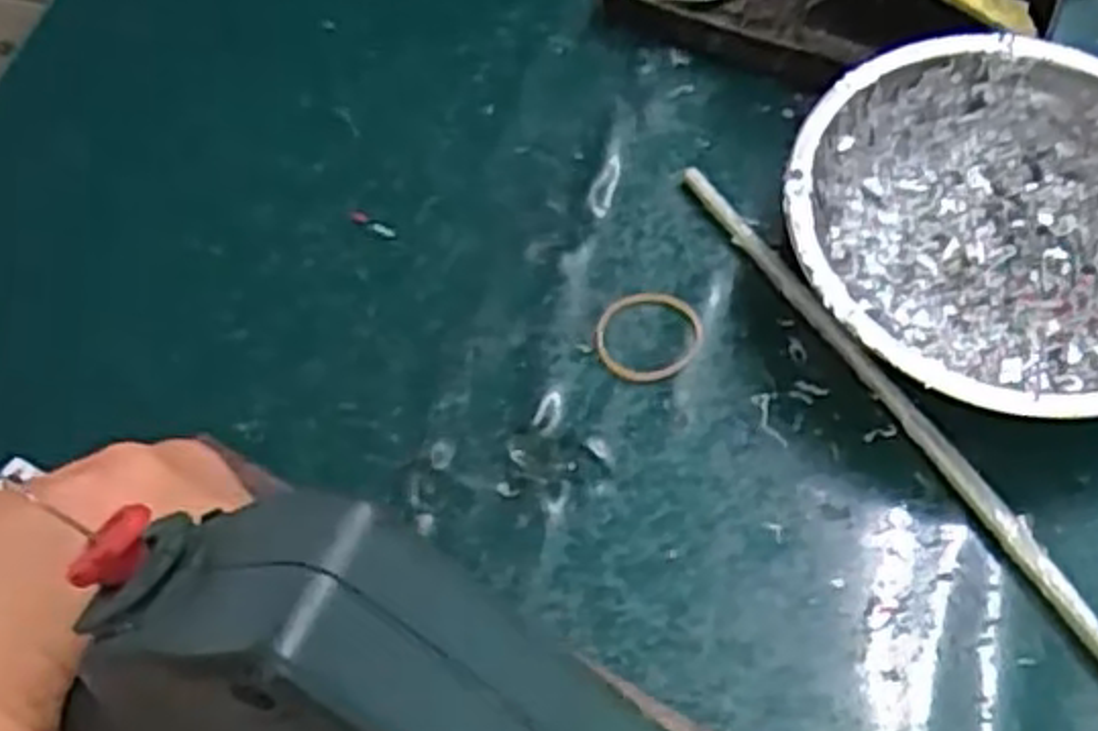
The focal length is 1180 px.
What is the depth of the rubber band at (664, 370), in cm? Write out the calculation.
Edges: (591, 339), (704, 339)
True size ≈ 3.3 cm
Size in the image = 704 - 591 = 113 px
Depth = focal length · true size / size in the image = 1180 · 3.3 / 113 = 34.5 cm
